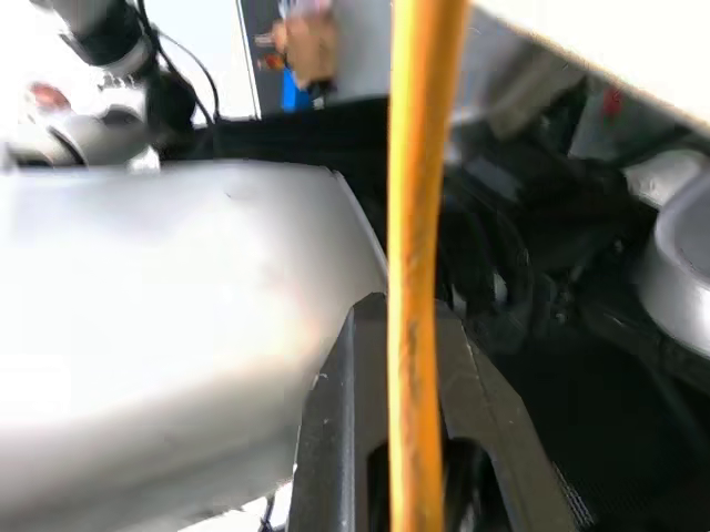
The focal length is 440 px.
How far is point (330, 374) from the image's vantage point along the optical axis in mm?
70

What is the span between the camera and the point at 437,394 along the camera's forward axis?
64 mm

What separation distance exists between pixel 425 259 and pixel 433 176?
0.037 ft

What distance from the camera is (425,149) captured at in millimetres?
55

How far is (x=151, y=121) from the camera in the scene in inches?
14.53

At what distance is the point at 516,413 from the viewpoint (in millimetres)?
64

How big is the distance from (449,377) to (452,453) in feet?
0.036

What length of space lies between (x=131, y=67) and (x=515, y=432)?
0.412 meters

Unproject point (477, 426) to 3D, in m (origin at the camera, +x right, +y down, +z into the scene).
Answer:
(0.018, 0.022, 0.061)

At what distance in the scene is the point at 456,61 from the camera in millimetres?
53

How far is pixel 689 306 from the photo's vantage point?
200 mm

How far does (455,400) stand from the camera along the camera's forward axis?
6.4cm

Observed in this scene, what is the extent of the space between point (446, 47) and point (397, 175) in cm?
1.6

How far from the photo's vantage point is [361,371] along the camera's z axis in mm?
67

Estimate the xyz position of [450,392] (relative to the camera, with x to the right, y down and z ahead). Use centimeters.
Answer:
(1.5, 1.9, 6.5)

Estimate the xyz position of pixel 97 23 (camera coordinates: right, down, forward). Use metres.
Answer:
(-0.196, -0.186, 0.328)
